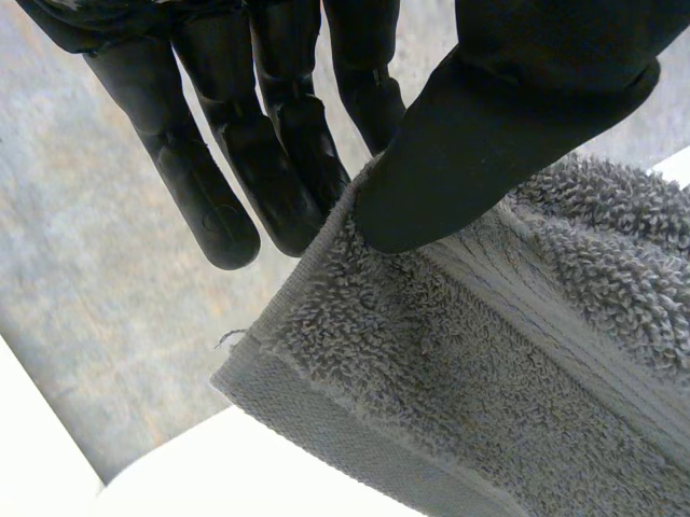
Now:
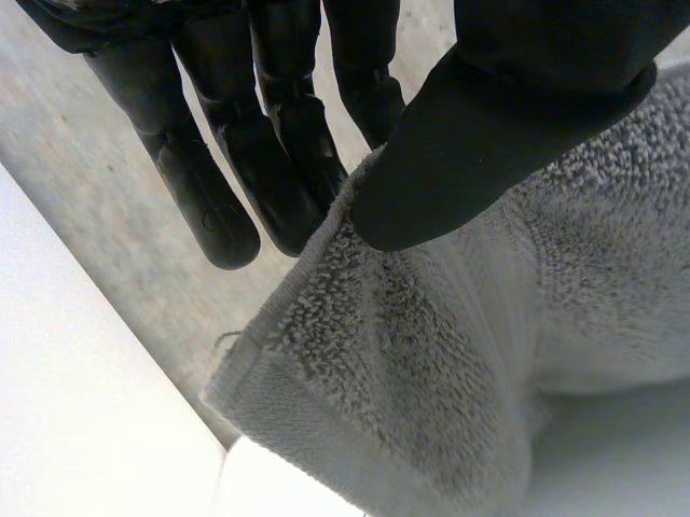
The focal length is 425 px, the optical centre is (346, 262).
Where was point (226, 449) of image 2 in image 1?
[104, 483]
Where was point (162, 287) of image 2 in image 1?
[48, 284]
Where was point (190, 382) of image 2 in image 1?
[72, 401]
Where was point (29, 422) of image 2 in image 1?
out of view
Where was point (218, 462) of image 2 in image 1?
[87, 501]
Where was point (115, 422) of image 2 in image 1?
out of view
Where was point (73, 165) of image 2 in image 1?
out of view
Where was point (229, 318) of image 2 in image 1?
[126, 327]
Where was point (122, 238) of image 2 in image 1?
[3, 222]
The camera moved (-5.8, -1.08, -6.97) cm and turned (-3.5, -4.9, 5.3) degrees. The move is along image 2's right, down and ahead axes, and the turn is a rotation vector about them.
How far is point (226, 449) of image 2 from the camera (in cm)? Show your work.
In image 1: (104, 483)
Lens distortion: small
Corrected for the turn = (104, 483) rotated by (3.5, 4.9, -5.3) degrees = (175, 461)
Parallax in x = 175 - 226 = -51 px
Pixels from centre = 175 - 346 = -171 px
Depth = (focal length * move right - pixels from centre * move ahead) / parallax = (425 * (-5.8) - (-171) * (-6.97)) / (-51) = (-2465 - 1191.87) / (-51) = -3656.87 / (-51) = 71.7 cm
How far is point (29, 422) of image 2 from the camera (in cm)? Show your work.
In image 1: out of view, so can't triangulate
Estimated depth ~ 39.9 cm
